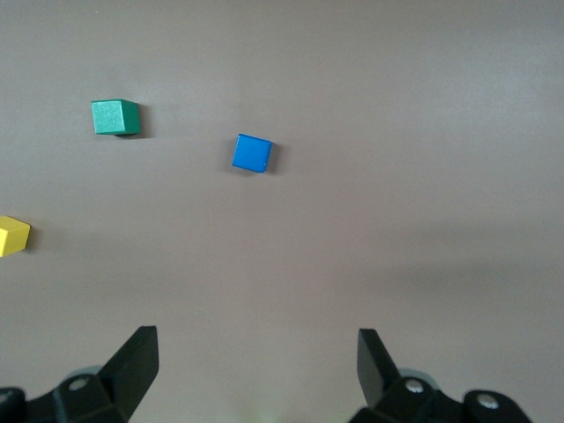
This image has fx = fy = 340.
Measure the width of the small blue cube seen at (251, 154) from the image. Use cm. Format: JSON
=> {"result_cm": 5.0}
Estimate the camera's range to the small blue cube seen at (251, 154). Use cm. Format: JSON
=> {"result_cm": 51.0}
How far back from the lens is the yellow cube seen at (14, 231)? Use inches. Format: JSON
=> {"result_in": 22.2}
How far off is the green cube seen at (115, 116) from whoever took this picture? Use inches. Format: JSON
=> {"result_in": 20.3}
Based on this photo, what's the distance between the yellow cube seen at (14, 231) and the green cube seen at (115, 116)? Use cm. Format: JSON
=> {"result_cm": 26.7}
